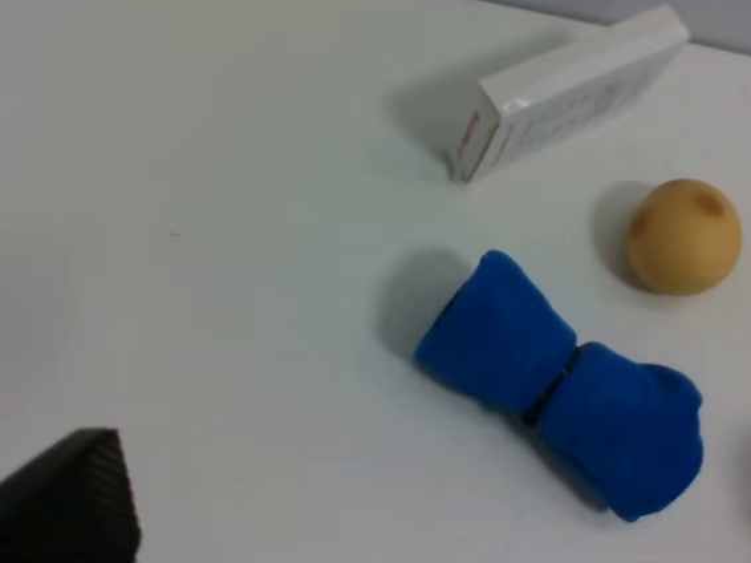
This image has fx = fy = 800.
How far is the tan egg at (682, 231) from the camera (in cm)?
46.2
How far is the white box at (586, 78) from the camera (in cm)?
47.3
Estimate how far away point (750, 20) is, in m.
0.571
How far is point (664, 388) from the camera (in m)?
0.400
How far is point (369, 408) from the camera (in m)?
0.408
